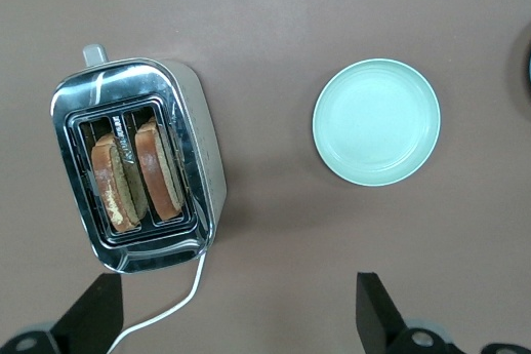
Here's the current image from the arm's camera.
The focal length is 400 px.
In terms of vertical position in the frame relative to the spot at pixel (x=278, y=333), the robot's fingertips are further up.
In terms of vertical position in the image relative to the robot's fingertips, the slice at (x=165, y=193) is further up.
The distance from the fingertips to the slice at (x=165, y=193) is 27.0 cm.
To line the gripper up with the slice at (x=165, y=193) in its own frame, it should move 9.5 cm left and 2.6 cm down.
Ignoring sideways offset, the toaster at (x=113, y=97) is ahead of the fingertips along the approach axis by 28.4 cm.
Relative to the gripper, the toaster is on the left.
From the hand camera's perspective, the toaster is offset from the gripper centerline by 7.4 cm up.
